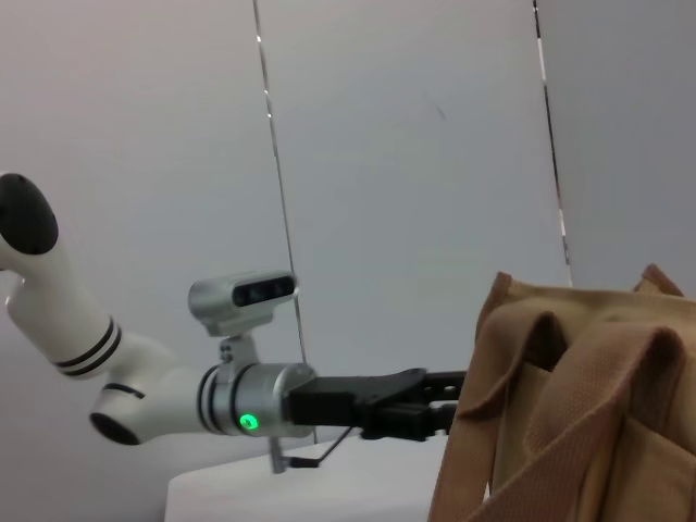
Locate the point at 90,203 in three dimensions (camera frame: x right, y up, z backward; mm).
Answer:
(-310, 69, -778)

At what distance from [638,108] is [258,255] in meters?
0.490

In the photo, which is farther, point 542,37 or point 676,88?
point 542,37

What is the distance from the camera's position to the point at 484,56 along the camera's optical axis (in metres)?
0.915

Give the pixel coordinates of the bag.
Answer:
(567,401)

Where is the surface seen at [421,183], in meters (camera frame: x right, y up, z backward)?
(0.090, 0.108, -0.894)

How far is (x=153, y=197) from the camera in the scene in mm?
797

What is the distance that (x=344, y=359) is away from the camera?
869 millimetres

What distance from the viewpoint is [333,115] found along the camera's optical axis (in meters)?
0.858

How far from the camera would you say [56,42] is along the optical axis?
76.4cm

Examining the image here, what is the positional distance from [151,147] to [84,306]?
332mm

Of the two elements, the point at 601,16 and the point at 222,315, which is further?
the point at 601,16

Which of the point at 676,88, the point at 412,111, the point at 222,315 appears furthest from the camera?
the point at 412,111

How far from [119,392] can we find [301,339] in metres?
0.333

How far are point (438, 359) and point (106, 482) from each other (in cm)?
44.4

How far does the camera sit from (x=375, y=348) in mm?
882

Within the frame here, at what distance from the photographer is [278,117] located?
2.750 feet

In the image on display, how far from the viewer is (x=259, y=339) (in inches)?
32.98
